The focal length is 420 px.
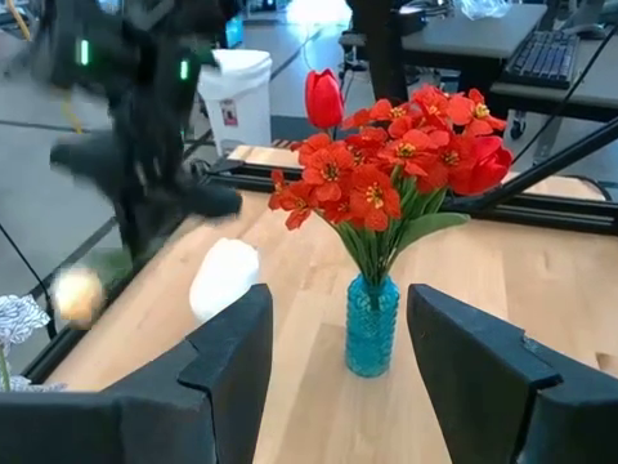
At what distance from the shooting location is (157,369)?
6.3 centimetres

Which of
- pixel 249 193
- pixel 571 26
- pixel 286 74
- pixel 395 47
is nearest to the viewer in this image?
pixel 395 47

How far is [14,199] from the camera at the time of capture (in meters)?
2.461

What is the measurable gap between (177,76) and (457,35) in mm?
1065

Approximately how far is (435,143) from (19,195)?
290.8 centimetres

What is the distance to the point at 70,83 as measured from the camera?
0.310 meters

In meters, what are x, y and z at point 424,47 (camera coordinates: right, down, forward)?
(0.313, -0.503, 1.142)

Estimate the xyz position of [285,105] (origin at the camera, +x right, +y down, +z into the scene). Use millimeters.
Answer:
(-192, -1008, 3323)

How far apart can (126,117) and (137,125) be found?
1.1 cm

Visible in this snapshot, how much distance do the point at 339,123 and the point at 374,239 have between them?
4.08 inches

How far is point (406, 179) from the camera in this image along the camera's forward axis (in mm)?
301

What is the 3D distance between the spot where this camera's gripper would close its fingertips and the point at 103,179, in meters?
0.297

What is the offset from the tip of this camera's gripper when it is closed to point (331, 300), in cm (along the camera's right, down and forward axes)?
(2.3, 7.6, 47.4)

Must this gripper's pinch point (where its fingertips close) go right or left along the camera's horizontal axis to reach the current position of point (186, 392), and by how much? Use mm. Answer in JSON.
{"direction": "left", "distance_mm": 25}

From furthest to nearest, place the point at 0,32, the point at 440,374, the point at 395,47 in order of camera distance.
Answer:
the point at 0,32
the point at 395,47
the point at 440,374

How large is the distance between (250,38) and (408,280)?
15.786 feet

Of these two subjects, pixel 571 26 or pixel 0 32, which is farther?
pixel 0 32

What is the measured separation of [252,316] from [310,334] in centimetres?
47.0

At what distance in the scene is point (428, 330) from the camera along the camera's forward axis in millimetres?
93

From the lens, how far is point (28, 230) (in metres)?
2.207

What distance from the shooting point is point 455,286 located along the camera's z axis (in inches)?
23.89

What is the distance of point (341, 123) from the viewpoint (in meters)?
0.342

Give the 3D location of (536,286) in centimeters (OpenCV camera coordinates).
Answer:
(32.8, 7.9, 60.6)

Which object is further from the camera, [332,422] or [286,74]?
[286,74]

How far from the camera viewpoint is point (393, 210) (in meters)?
0.247

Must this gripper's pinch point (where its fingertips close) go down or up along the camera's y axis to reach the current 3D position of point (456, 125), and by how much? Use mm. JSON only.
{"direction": "up", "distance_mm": 88}

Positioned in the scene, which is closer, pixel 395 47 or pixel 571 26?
pixel 395 47
